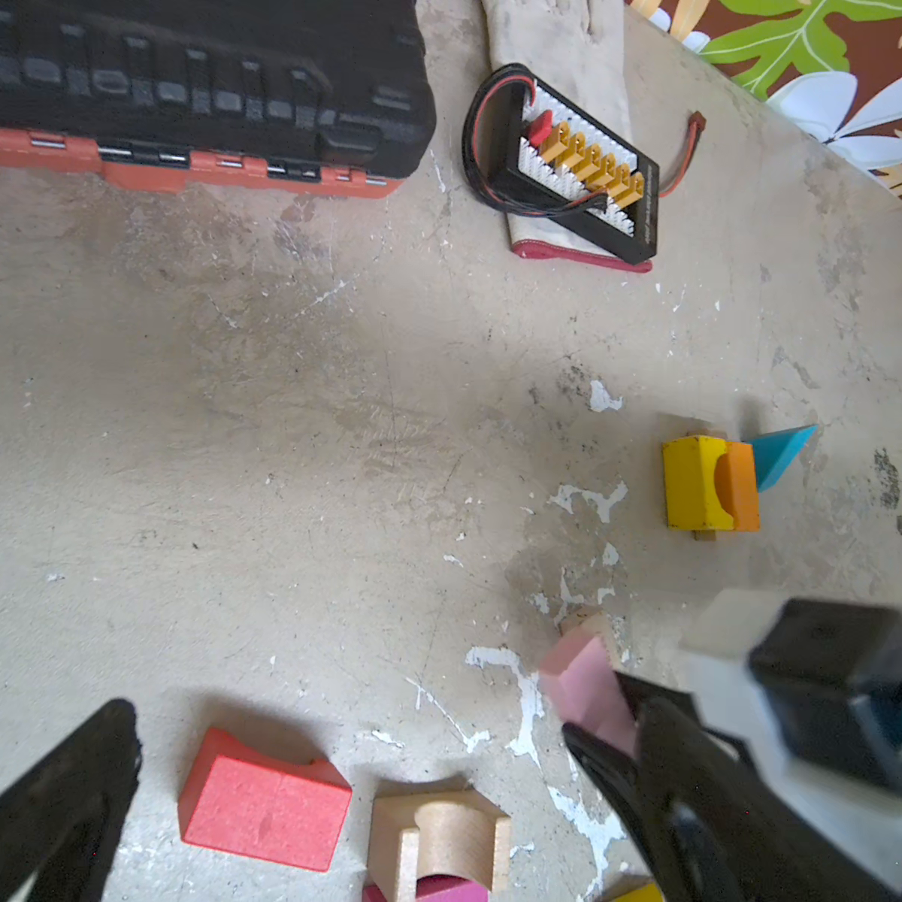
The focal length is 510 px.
**Teleop check — nudging the hand 2 centimetres forward, would it still be short of the red arch? Yes or no?**
yes

**does the gripper need to shift left to line up with the red arch
Yes or no?**
yes

**Tell me whether the red arch is above or below the gripper axis in the wrist view, and how far.**
down: 11.6 centimetres

